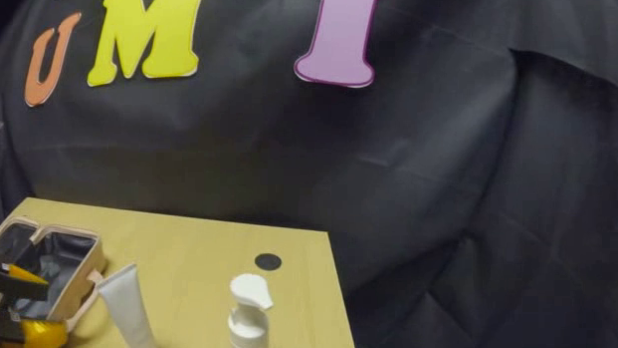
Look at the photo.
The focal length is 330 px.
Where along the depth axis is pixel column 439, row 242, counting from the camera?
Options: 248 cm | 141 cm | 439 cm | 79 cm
79 cm
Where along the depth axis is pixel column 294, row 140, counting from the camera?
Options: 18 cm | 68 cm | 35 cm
68 cm
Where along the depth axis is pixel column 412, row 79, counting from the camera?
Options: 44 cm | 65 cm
65 cm
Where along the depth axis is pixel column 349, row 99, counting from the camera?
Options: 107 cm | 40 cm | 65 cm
65 cm
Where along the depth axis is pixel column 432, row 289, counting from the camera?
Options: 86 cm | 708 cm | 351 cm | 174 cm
86 cm
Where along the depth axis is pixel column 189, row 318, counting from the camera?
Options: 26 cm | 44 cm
44 cm
